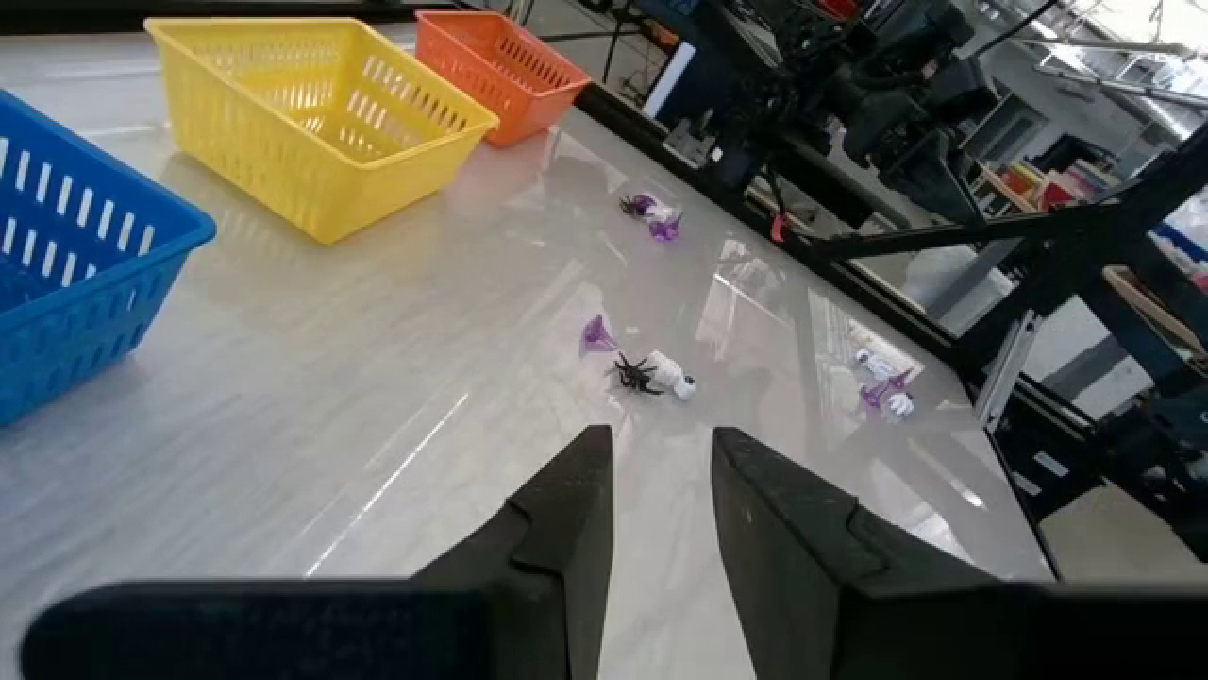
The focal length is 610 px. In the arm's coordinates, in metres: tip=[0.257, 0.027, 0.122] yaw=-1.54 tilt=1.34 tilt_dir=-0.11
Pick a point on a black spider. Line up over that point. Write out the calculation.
Black spider: at (635, 376)
Going straight down, the gripper lands: below the image
Offset right in the image ≈ 0.076 m
Offset up in the image ≈ 0.205 m
Image right, in the arm's axes = (cos(yaw), sin(yaw)) = (cos(-1.54), sin(-1.54)) = (0.031, -1.000)
Image up, in the arm's axes = (-sin(yaw), cos(yaw)) = (1.000, 0.031)
Move = offset right · image right + offset up · image up = 0.076 · (0.031, -1.000) + 0.205 · (1.000, 0.031) = (0.207, -0.070) m
Goal = tip + move = (0.257, 0.027) + (0.207, -0.070) = (0.464, -0.043) m
Distance to move = √(0.207² + (-0.070)²) = 0.219 m
Lined up before the move (within 0.02 m)? 0.219 ≥ 0.02, so no
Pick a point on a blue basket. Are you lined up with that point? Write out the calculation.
Blue basket: at (102, 235)
Going straight down, the gripper lands: below the image
Offset right in the image ≈ -0.151 m
Offset up in the image ≈ 0.105 m
Image right, in the arm's axes = (cos(yaw), sin(yaw)) = (cos(-1.54), sin(-1.54)) = (0.031, -1.000)
Image up, in the arm's axes = (-sin(yaw), cos(yaw)) = (1.000, 0.031)
Move = offset right · image right + offset up · image up = -0.151 · (0.031, -1.000) + 0.105 · (1.000, 0.031) = (0.100, 0.154) m
Goal = tip + move = (0.257, 0.027) + (0.100, 0.154) = (0.357, 0.181) m
Distance to move = √(0.100² + 0.154²) = 0.184 m
Lined up (within 0.02 m)? 0.184 ≥ 0.02, so no
